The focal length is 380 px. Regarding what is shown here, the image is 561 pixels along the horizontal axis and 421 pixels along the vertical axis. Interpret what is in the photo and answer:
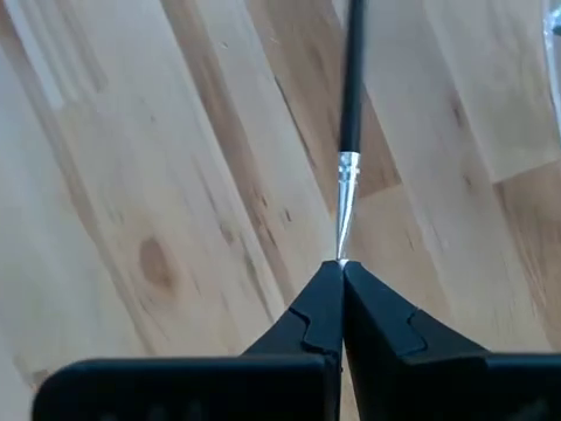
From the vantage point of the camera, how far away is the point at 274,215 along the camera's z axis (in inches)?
8.64

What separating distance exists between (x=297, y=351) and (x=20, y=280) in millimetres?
258

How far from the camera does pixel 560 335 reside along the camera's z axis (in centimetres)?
19.7

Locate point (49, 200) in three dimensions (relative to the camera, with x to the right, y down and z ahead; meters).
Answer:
(-0.141, -0.006, 0.244)

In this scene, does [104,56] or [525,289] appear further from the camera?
[104,56]

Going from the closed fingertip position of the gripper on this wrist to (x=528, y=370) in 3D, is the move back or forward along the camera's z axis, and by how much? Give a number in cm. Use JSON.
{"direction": "back", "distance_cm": 7.5}

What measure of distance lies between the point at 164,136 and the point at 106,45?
0.204ft

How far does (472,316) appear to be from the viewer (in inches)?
8.05

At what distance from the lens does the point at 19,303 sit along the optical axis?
0.838 ft

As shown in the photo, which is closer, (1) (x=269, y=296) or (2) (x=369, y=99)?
(2) (x=369, y=99)

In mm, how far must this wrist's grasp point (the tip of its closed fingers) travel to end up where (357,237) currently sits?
107

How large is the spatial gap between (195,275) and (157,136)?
0.085 m

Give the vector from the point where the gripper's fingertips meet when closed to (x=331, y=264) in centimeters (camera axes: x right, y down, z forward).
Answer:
(-0.5, -0.4, -0.6)

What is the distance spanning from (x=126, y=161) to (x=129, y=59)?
59 mm

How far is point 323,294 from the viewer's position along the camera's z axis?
0.268 ft

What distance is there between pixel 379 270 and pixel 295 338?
158mm

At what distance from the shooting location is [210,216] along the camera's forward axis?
226 mm

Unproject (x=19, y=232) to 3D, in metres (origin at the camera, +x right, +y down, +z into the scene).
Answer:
(-0.163, 0.014, 0.250)

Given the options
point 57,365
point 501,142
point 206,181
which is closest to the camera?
point 501,142

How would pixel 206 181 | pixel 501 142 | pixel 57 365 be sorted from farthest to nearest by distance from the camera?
pixel 57 365 > pixel 206 181 > pixel 501 142

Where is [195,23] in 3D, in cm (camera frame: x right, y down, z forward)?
(-4.7, -10.4, 21.7)

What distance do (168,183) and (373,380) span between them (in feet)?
0.605

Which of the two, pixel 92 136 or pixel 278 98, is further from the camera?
pixel 92 136

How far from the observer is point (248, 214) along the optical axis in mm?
222

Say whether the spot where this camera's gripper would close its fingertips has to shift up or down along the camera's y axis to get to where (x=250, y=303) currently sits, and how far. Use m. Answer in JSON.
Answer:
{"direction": "down", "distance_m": 0.036}

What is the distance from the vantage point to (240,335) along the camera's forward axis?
0.231m

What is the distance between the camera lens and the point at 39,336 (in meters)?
0.255
